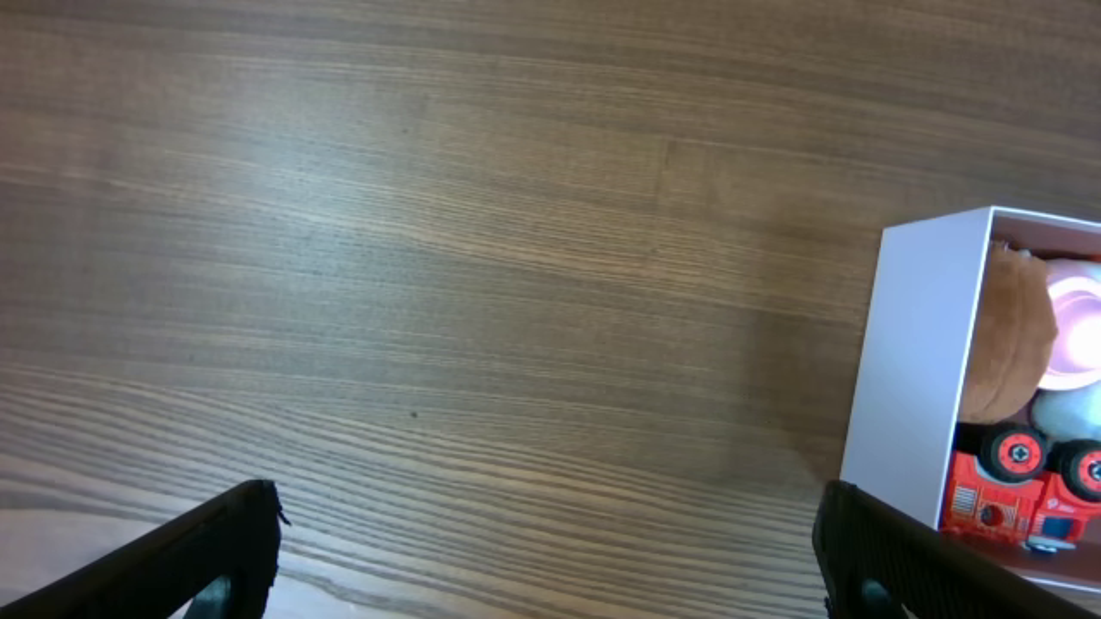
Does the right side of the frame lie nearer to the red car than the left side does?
yes
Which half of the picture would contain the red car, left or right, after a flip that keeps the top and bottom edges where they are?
left
